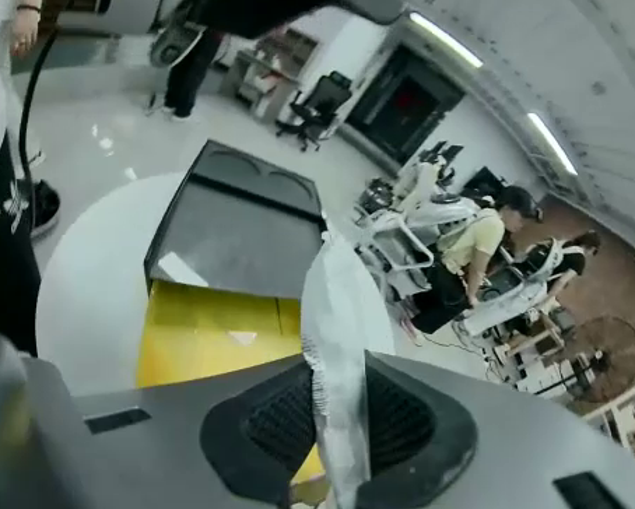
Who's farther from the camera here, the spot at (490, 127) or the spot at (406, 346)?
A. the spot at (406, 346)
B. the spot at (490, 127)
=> B
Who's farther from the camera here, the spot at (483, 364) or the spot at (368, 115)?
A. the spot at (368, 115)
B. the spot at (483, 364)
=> A
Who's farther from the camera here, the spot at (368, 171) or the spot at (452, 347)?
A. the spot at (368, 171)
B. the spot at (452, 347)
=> A
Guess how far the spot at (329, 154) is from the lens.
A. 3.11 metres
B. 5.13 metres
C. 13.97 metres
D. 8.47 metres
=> A
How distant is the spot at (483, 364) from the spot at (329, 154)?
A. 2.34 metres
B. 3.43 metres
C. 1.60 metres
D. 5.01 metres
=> B
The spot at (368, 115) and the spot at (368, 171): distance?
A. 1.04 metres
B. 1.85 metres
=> B
